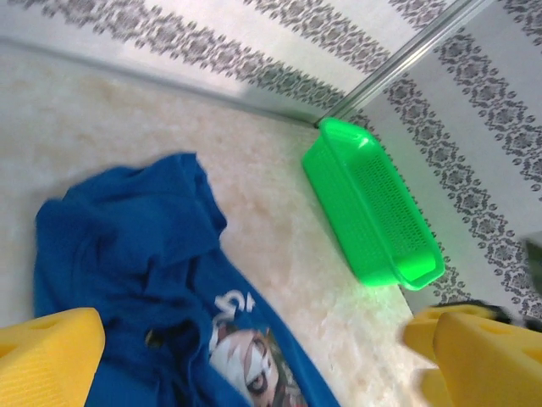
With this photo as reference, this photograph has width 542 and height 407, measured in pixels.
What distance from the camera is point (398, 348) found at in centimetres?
62.0

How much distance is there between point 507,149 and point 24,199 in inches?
31.44

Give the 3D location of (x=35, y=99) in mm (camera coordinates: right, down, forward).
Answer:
(-270, -126, 388)

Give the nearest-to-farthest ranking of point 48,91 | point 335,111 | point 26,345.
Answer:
point 26,345, point 48,91, point 335,111

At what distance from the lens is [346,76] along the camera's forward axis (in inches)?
30.76

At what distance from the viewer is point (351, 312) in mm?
581

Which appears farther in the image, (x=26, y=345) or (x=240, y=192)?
(x=240, y=192)

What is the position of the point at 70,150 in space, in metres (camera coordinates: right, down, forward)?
(-0.227, -0.065, 0.385)

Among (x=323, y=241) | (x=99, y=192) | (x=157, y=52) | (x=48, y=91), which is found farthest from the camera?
(x=323, y=241)

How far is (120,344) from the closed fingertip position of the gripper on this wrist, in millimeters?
244

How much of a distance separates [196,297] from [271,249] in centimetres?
18.9

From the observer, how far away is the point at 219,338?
34.3cm

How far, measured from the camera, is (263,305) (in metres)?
0.44

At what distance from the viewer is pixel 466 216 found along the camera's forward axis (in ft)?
2.33

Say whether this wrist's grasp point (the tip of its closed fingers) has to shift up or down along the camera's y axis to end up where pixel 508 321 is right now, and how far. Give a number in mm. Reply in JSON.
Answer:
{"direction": "down", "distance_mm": 46}

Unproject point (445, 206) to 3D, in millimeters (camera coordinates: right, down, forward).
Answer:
(401, 0, 736)

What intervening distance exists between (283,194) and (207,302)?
11.70 inches

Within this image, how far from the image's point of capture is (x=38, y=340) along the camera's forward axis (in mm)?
72

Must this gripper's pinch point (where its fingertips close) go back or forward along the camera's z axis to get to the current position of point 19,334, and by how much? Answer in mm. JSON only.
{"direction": "back", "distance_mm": 19}

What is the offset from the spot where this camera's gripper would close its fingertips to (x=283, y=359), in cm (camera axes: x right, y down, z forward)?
(2.0, 14.7, 30.0)

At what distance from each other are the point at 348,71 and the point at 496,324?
0.78m

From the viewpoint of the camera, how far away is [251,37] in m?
0.57

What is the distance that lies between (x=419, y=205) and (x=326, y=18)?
0.46 metres

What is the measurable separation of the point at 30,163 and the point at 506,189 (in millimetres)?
793

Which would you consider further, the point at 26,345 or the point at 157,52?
the point at 157,52

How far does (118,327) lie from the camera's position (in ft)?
0.95

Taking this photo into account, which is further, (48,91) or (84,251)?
(48,91)
